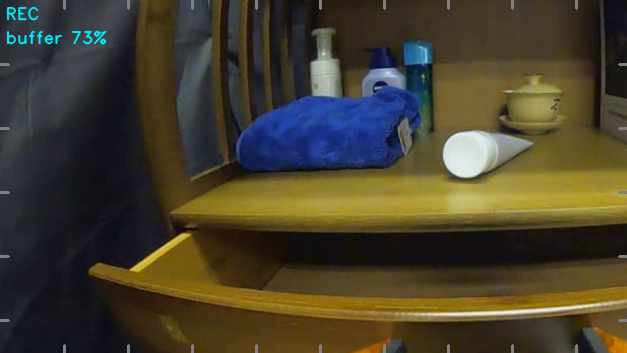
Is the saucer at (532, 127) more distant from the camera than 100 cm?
no
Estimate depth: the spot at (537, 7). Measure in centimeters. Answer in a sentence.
The spot at (537, 7) lies at roughly 46.7 cm from the camera.
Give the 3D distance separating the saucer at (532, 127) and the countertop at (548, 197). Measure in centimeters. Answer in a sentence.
In the real scene, the saucer at (532, 127) and the countertop at (548, 197) are separated by 27.3 cm, point to point.
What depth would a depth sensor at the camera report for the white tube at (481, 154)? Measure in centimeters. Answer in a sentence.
The estimated depth of the white tube at (481, 154) from the camera is 28.7 cm.
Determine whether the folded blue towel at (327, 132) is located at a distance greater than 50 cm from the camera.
no
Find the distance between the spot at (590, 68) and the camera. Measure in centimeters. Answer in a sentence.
Looking through the camera, the spot at (590, 68) is about 45.9 cm away.
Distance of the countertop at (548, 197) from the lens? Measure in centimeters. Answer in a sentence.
From the lens, the countertop at (548, 197) is about 22.4 cm away.
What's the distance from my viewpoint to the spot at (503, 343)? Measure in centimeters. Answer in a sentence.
Seen from the camera, the spot at (503, 343) lies at a depth of 12.6 cm.
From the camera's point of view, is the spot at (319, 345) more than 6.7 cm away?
yes
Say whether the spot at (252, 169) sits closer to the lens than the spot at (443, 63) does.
yes
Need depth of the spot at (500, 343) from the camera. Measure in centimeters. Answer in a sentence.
The depth at the spot at (500, 343) is 12.7 cm.
